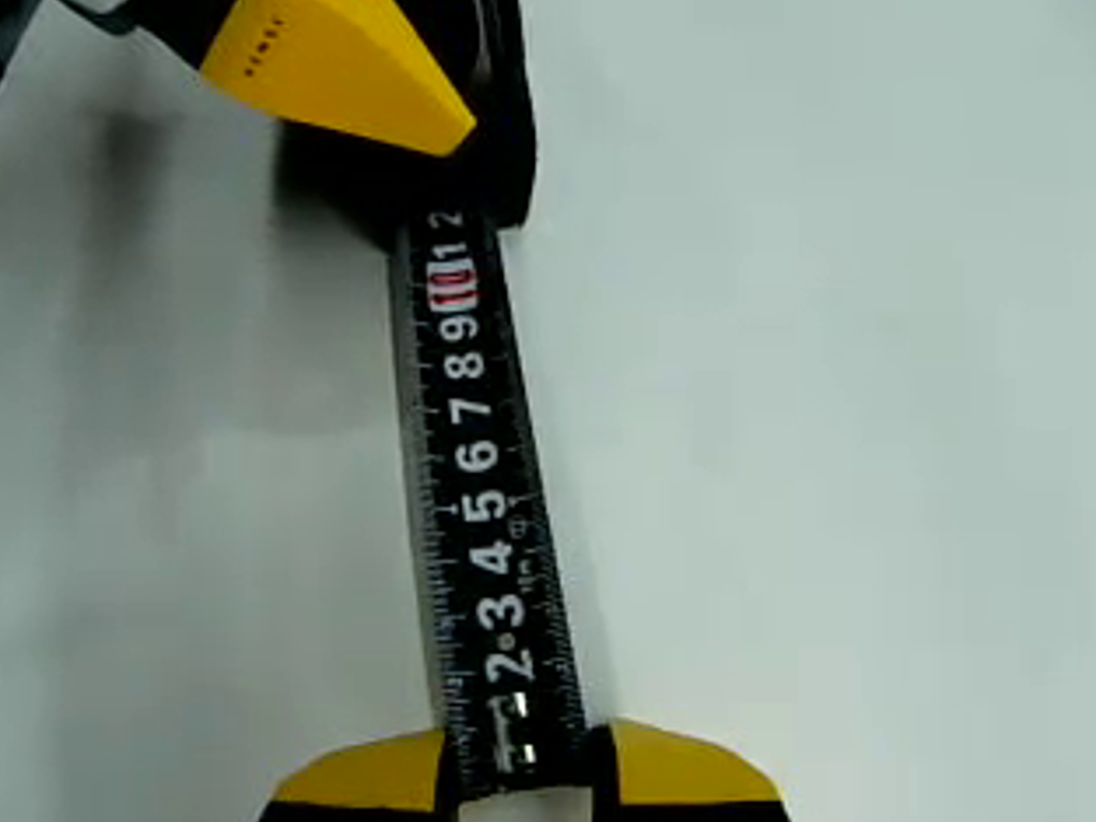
Before the grasp: does the short drawn-out numbered blade at x=512, y=715 fit within a 4 cm grip aperture?
yes

